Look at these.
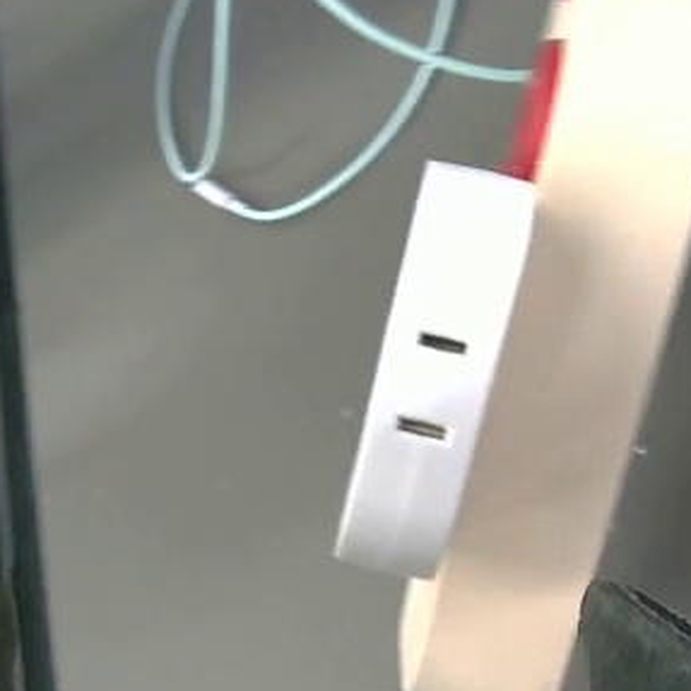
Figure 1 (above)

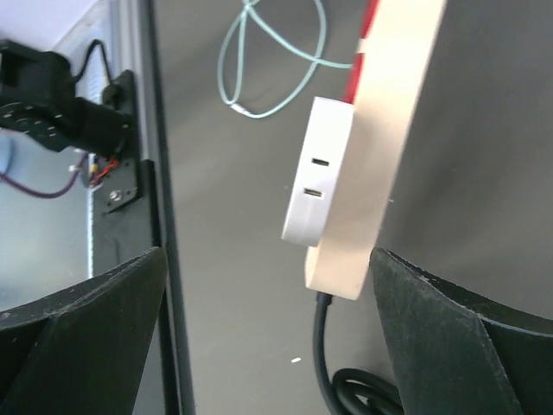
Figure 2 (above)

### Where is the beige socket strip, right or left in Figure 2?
right

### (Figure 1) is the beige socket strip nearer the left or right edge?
right

